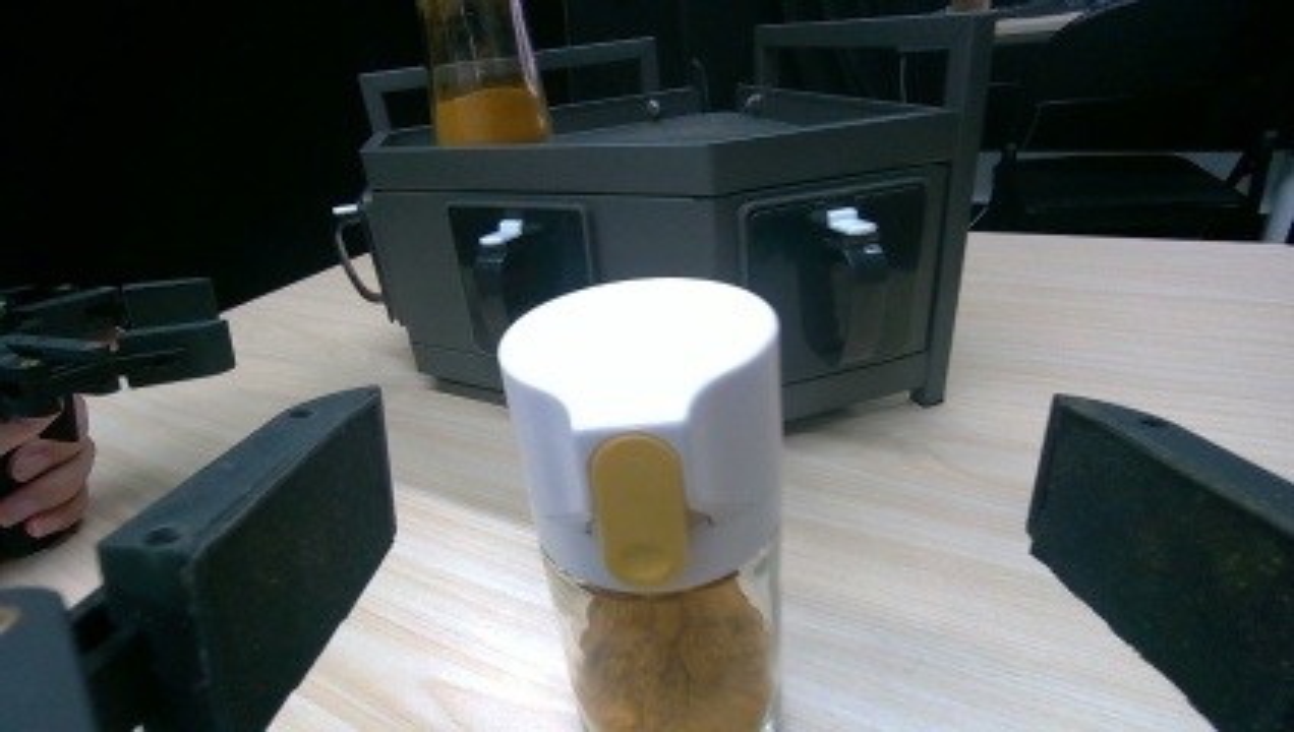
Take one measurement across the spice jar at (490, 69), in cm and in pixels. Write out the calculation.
True span ≈ 5.4 cm
Edge pixels: (430, 77), (536, 64)
Apparent span = √((536 - 430)² + (77 - 64)²) = 107 px
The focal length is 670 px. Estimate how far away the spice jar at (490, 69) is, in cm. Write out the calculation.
Depth = focal length × true span / apparent span = 670 × 5.4 / 107 = 33.8 cm
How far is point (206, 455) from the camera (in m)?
0.375
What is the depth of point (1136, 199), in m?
1.321
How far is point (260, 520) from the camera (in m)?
0.064
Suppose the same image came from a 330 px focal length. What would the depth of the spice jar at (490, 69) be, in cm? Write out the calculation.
Depth = focal length × true span / apparent span = 330 × 5.4 / 107 = 16.7 cm
